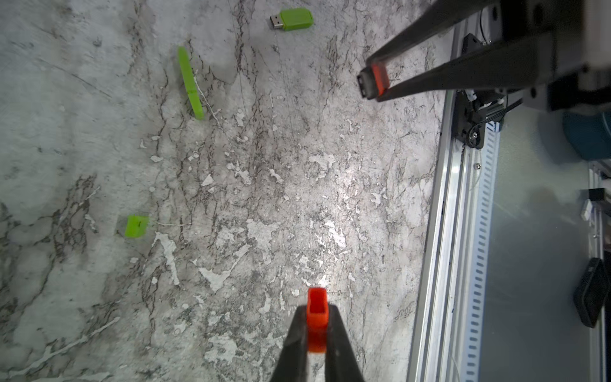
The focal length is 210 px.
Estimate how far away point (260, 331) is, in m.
0.21
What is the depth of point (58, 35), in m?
0.18
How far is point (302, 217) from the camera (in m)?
0.24
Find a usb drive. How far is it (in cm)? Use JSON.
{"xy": [291, 19], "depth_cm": 25.6}
